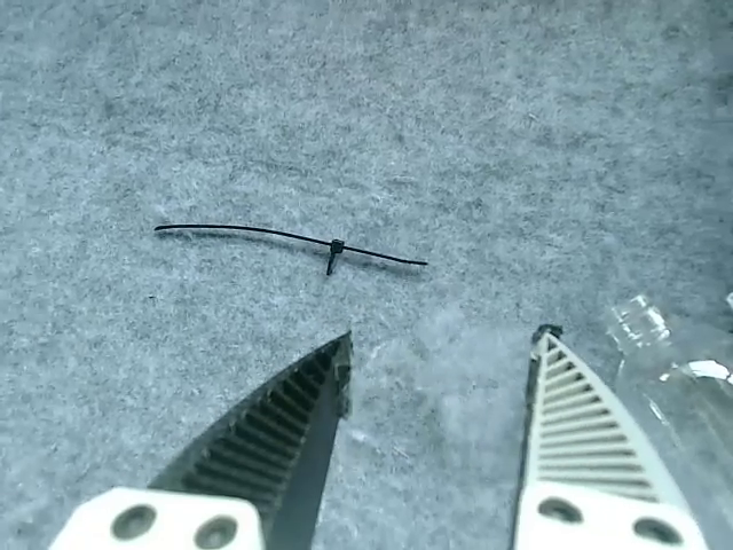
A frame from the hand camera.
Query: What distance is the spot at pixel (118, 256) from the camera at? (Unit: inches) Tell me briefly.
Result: Looks like 8.3 in.
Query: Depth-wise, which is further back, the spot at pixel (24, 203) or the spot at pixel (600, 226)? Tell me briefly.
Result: The spot at pixel (24, 203) is deeper.
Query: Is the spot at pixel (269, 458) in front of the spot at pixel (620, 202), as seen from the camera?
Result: Yes.
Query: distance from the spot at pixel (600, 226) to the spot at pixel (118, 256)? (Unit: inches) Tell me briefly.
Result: 7.4 in
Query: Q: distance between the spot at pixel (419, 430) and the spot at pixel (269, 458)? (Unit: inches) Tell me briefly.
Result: Roughly 3.9 in in a straight line.
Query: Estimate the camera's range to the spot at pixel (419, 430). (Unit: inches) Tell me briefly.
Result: The spot at pixel (419, 430) sits about 7.2 in away.
